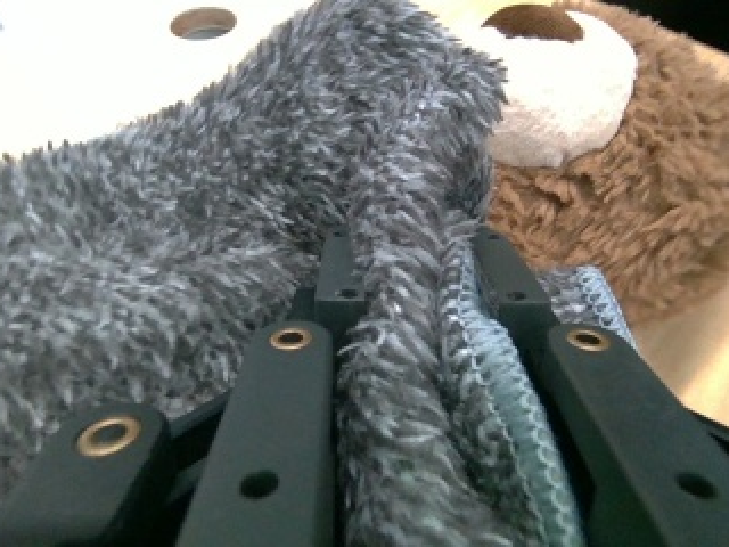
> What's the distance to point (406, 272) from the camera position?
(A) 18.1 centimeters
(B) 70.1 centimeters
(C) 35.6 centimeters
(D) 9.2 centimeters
D
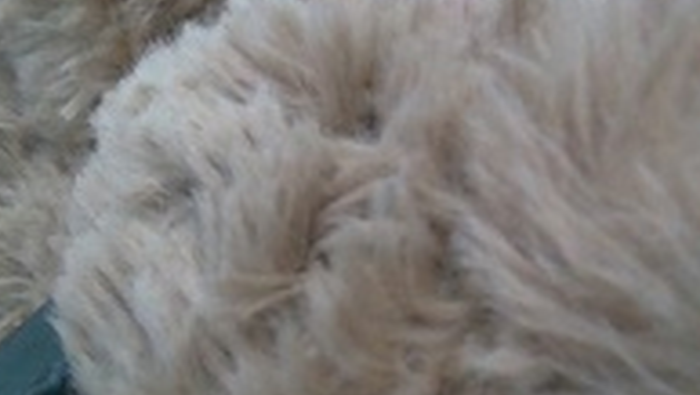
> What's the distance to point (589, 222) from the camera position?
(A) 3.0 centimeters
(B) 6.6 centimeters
B
